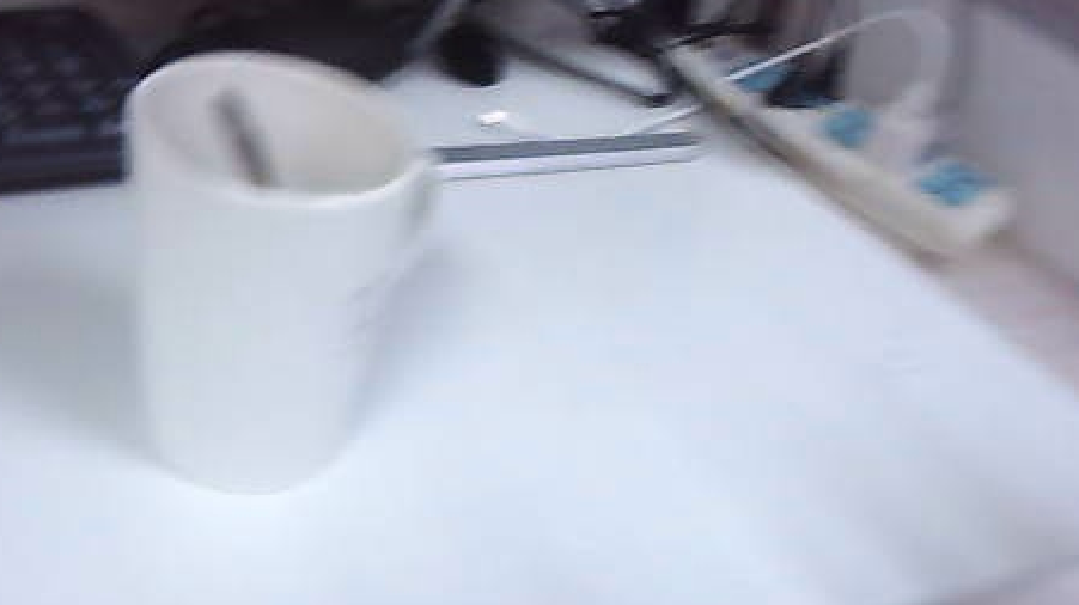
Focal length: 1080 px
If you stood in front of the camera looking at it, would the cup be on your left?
No.

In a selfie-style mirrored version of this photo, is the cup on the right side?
Yes.

